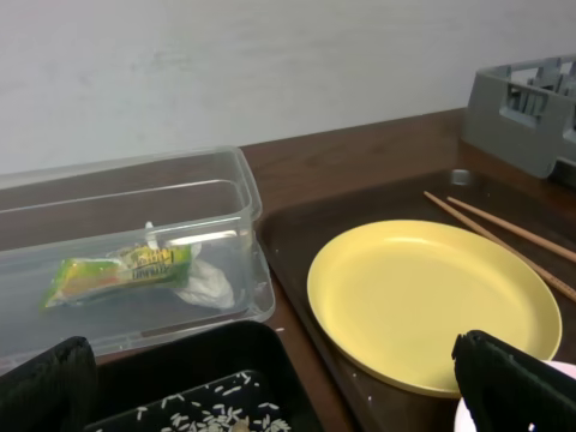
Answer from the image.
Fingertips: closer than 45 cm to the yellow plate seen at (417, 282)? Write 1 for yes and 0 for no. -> 1
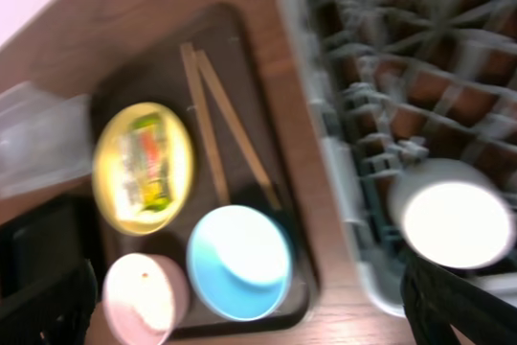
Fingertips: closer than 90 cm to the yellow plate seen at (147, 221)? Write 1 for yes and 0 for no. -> 1
